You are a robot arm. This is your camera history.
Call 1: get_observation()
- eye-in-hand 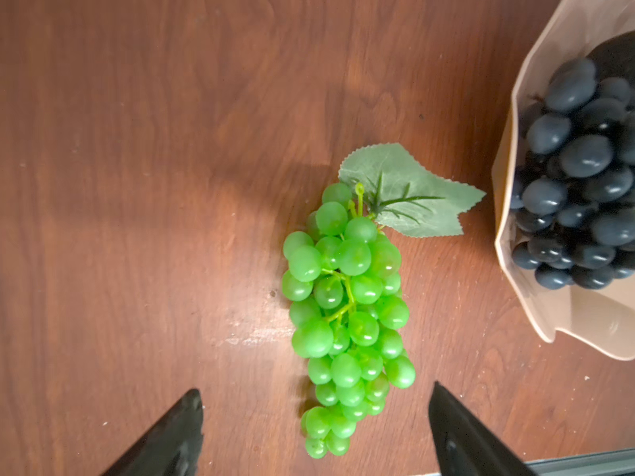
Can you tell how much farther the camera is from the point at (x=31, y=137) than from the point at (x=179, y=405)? Around 2.2 inches.
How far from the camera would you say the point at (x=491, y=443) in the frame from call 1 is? Around 2.6 inches.
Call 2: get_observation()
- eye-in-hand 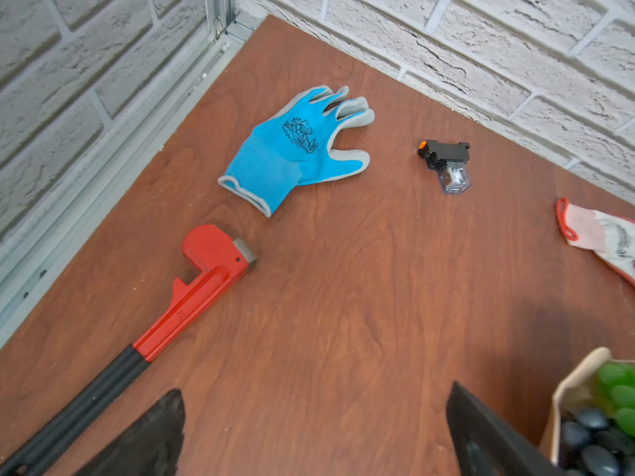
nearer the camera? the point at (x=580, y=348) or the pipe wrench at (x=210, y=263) The pipe wrench at (x=210, y=263).
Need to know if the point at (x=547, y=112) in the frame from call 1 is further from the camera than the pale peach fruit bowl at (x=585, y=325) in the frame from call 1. No.
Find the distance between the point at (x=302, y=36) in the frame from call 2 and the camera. Around 16.9 inches.
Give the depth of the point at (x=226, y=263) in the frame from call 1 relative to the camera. Around 6.7 inches.
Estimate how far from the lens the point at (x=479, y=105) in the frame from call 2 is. Around 17.4 inches.
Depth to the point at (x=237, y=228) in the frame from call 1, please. Around 6.6 inches.
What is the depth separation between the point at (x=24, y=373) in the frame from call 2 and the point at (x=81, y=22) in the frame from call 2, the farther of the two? Around 2.4 inches.
